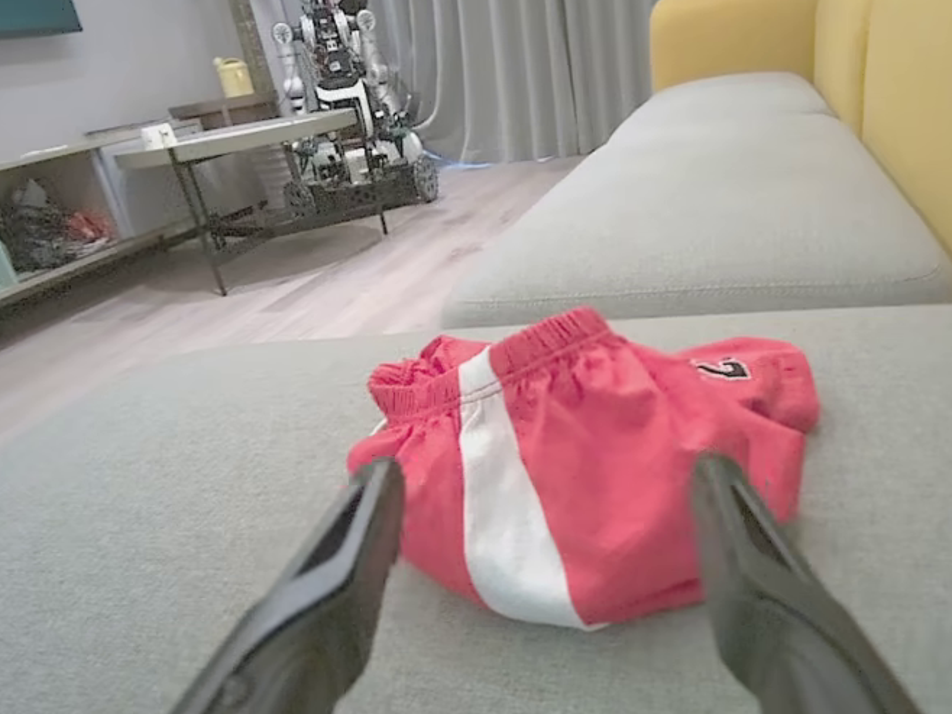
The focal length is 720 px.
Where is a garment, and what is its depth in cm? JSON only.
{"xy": [550, 427], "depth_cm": 27.6}
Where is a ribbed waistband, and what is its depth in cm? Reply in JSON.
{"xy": [550, 338], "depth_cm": 29.1}
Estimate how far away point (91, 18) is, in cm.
283.6
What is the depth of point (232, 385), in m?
0.562
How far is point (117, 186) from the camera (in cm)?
251.3
